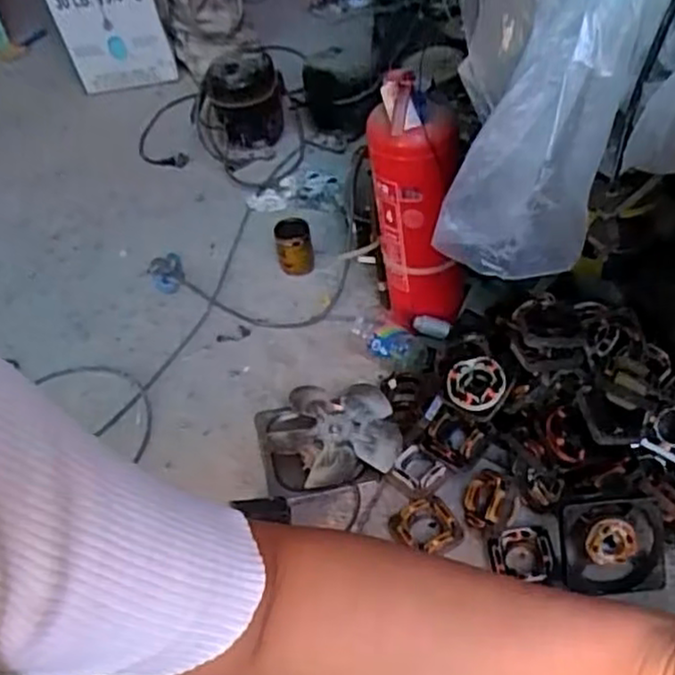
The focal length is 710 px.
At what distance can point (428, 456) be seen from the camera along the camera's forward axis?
3.280ft

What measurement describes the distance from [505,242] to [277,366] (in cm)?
65.0

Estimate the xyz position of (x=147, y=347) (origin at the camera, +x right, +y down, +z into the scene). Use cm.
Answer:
(-32.5, 2.1, 128.5)

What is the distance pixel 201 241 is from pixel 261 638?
3.958 feet

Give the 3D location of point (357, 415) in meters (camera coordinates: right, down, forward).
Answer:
(0.030, 0.113, 1.014)

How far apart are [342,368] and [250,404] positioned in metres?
0.16

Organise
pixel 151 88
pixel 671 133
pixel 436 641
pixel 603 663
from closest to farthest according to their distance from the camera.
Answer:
1. pixel 603 663
2. pixel 436 641
3. pixel 671 133
4. pixel 151 88

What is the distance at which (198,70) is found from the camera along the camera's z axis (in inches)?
74.37

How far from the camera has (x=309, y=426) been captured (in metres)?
1.02

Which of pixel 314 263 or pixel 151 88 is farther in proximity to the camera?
pixel 151 88

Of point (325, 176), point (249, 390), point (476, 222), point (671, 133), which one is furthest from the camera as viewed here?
point (325, 176)

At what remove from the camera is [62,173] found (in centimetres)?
176.7

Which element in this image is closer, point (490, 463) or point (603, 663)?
point (603, 663)

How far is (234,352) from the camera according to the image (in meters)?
1.25

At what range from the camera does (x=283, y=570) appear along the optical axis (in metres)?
0.34

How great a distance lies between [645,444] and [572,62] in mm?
537

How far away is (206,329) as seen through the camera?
4.247 ft

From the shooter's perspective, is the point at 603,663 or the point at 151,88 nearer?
the point at 603,663

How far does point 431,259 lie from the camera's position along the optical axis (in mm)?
1080

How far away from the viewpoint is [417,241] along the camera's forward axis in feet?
3.48

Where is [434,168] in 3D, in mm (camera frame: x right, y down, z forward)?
(132, -221, 964)

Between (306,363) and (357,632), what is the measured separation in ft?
2.98

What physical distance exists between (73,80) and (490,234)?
158.1 cm
